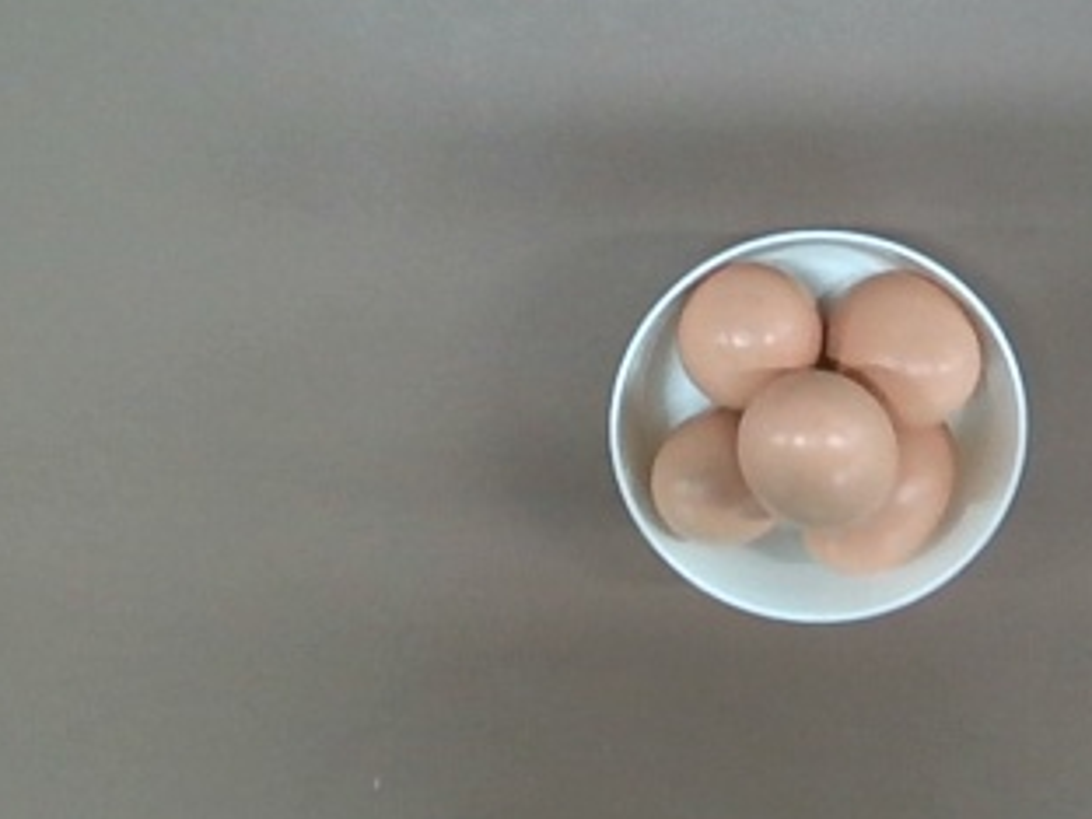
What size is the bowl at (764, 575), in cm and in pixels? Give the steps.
Physical span ~ 12.1 cm
Edge pixels: (610, 427), (1027, 427)
Span in pixels = 1027 - 610 = 417 px
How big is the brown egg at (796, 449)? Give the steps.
Physical span ~ 4.2 cm
Edge pixels: (740, 449), (897, 449)
Span in pixels = 897 - 740 = 157 px
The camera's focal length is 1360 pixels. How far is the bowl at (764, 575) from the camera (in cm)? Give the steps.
Distance = focal length * physical span / span in pixels = 1360 * 12.1 / 417 = 39.5 cm
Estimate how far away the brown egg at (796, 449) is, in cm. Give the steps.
Distance = focal length * physical span / span in pixels = 1360 * 4.2 / 157 = 36.4 cm
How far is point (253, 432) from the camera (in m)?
0.44
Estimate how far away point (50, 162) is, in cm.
41.4
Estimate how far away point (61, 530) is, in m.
0.45
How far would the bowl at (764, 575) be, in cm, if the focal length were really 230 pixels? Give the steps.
Distance = focal length * physical span / span in pixels = 230 * 12.1 / 417 = 6.7 cm
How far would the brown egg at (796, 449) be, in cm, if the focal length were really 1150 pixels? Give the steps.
Distance = focal length * physical span / span in pixels = 1150 * 4.2 / 157 = 30.8 cm
